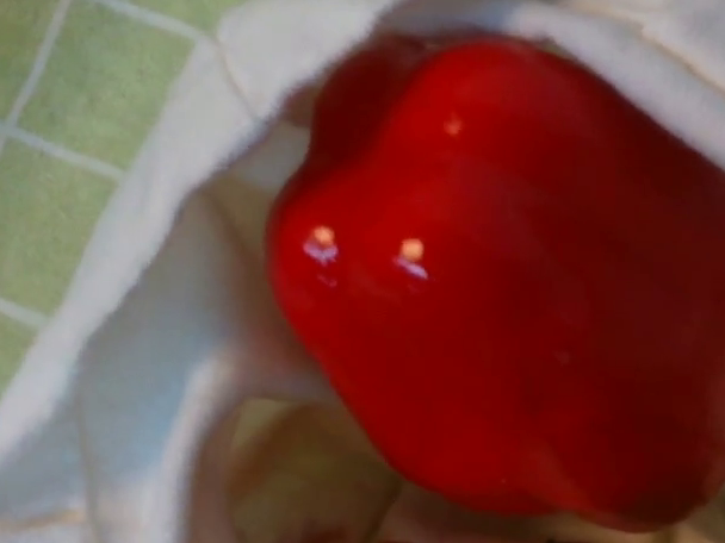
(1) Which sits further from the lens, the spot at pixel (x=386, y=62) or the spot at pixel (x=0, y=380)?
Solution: spot at pixel (x=0, y=380)
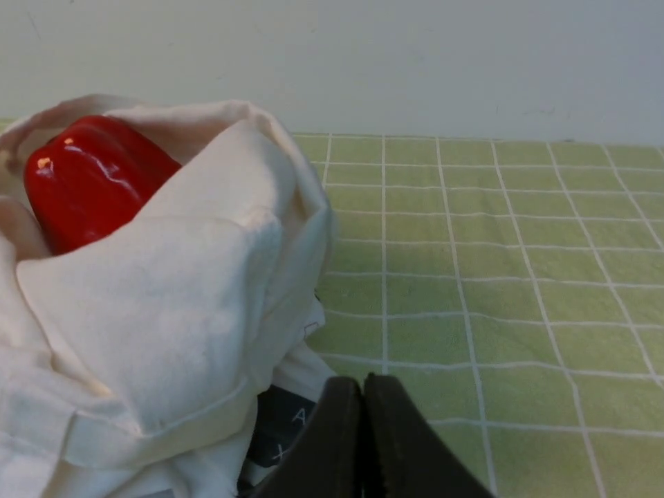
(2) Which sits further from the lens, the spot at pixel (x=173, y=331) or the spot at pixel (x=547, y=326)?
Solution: spot at pixel (x=547, y=326)
